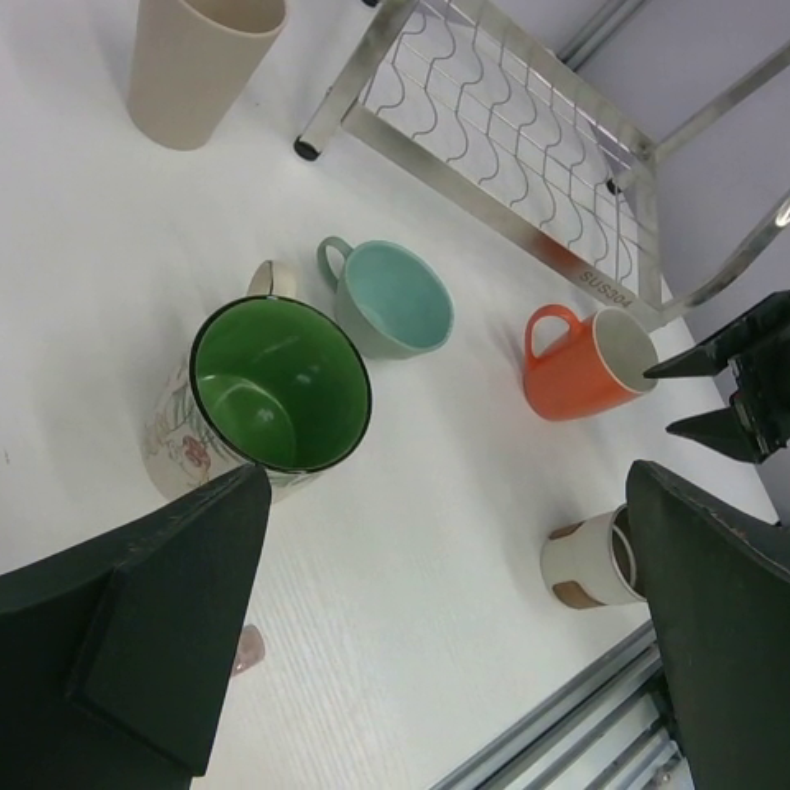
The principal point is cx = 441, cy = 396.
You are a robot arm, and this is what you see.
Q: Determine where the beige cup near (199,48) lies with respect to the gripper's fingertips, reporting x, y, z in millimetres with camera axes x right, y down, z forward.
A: (-151, -235, 245)
